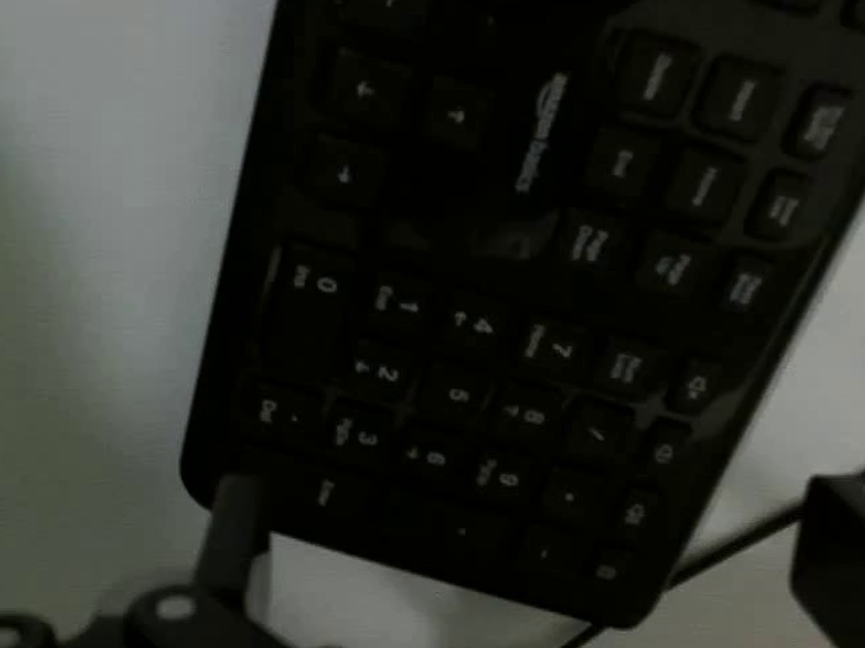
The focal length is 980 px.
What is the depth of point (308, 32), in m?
0.214
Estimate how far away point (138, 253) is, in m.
0.251
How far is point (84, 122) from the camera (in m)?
0.236
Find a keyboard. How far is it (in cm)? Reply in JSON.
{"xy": [583, 111], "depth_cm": 21.6}
